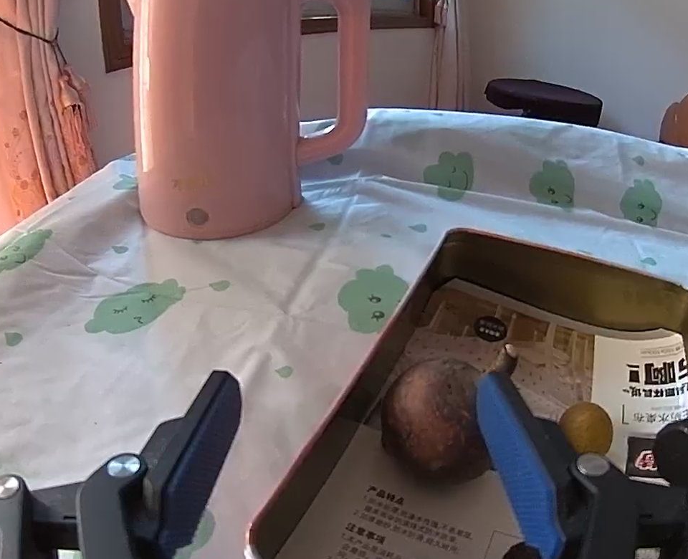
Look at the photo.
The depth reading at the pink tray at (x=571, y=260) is 0.211 m.
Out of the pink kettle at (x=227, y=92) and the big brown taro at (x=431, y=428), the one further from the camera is the pink kettle.
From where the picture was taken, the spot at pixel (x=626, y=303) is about 0.207 m away.
